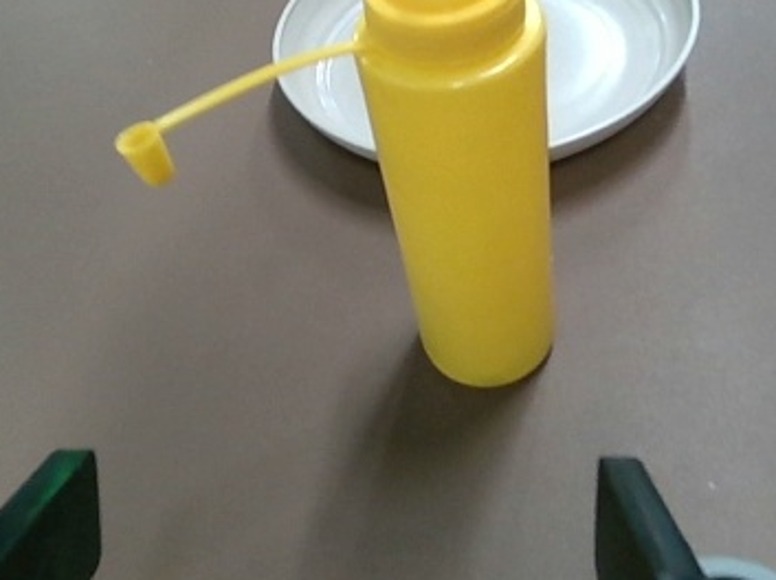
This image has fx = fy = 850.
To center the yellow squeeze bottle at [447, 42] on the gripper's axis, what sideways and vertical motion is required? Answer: 1.9 cm to the right; 8.4 cm up
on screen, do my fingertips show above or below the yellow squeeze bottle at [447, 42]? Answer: Below
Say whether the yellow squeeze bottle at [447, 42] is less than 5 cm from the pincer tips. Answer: No
